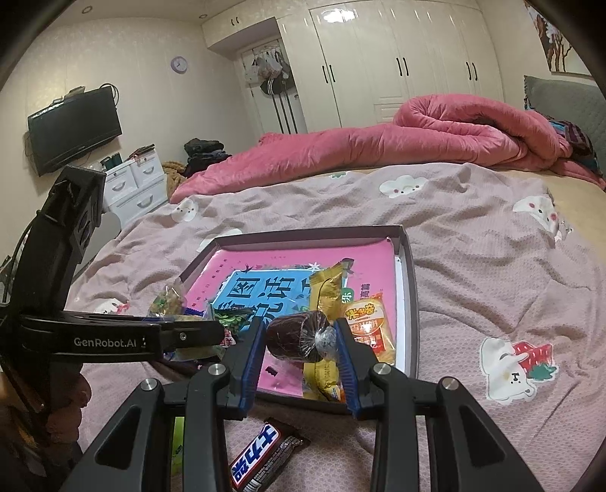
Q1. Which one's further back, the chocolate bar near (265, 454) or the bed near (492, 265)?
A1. The bed

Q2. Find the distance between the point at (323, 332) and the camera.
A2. About 0.11 metres

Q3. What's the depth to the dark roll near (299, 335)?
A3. About 0.11 metres

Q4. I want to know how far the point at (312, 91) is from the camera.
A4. About 2.04 metres

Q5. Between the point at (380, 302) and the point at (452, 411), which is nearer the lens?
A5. The point at (452, 411)

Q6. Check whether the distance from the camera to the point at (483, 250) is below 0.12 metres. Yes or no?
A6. No

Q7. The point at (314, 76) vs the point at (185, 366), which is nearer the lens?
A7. The point at (185, 366)

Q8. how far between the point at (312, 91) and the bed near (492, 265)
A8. About 2.65 metres

